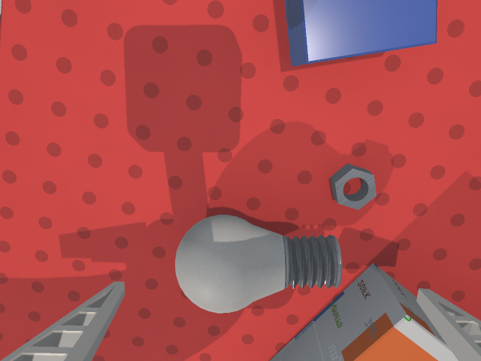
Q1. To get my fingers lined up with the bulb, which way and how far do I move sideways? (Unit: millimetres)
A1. 6 mm to the left

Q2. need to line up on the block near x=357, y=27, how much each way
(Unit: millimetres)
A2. 29 mm to the right and 84 mm up

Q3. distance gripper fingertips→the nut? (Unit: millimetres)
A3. ~87 mm

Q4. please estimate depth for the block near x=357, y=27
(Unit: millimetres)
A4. ~116 mm

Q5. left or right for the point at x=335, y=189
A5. right

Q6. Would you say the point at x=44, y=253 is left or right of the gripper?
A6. left

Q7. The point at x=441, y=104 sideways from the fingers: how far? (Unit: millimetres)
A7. 87 mm to the right

